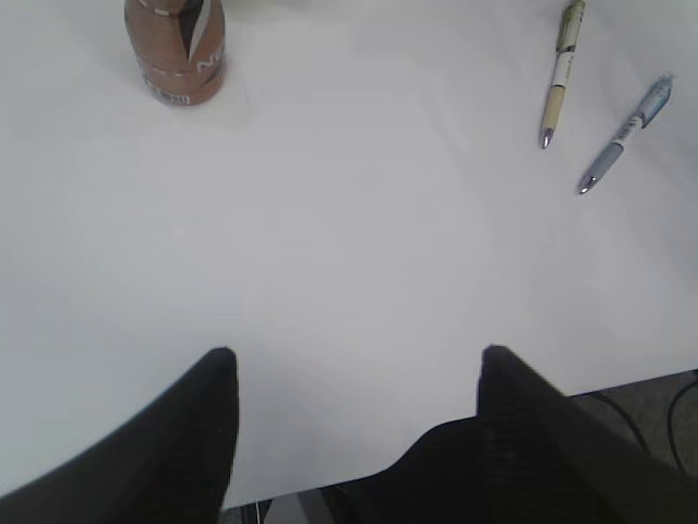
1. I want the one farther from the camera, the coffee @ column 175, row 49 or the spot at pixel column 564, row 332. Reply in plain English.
It's the spot at pixel column 564, row 332.
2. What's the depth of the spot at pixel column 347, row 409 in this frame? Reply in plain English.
It's 14.7 inches away.
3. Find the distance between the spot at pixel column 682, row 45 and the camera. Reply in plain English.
19.5 inches from the camera.
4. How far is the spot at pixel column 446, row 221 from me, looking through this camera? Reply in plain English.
The camera is 16.3 inches from the spot at pixel column 446, row 221.
